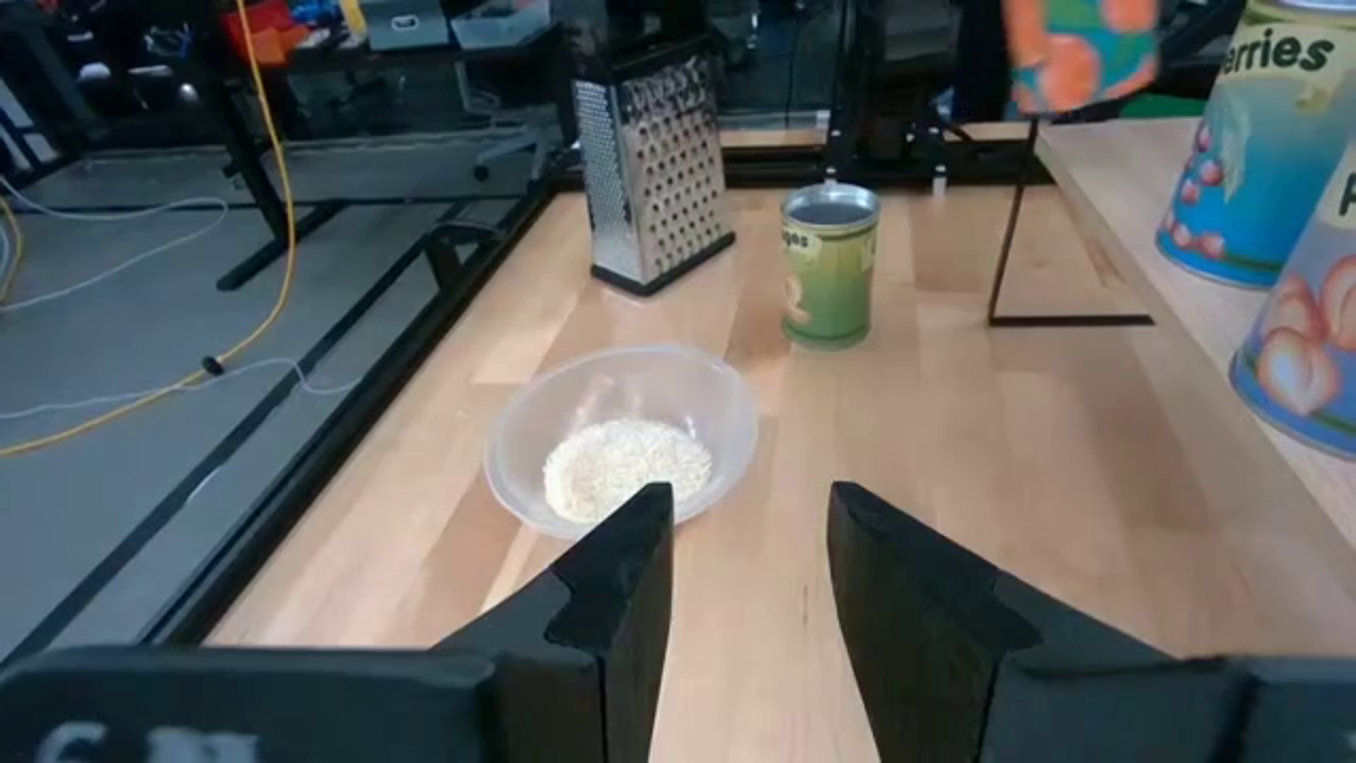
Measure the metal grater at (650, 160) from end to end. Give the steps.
Real span ≈ 17.6 cm
Edge pixels: (637, 67), (668, 283)
Apparent span = √((668 - 637)² + (283 - 67)²) = 218 px
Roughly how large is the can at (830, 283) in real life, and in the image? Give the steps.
Real span ≈ 11.8 cm
Edge pixels: (830, 183), (830, 348)
Apparent span = 348 - 183 = 165 px
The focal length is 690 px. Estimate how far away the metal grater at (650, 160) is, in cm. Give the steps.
Distance from the camera = focal length · real span / apparent span = 690 · 17.6 / 218 = 55.7 cm
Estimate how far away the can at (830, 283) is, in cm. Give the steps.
Distance from the camera = focal length · real span / apparent span = 690 · 11.8 / 165 = 49.3 cm
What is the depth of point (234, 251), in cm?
289.9
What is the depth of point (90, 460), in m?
1.903
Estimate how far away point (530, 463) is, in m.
0.421
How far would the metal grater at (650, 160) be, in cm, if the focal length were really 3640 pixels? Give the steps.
Distance from the camera = focal length · real span / apparent span = 3640 · 17.6 / 218 = 293.9 cm
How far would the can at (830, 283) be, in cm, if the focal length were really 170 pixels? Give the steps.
Distance from the camera = focal length · real span / apparent span = 170 · 11.8 / 165 = 12.2 cm
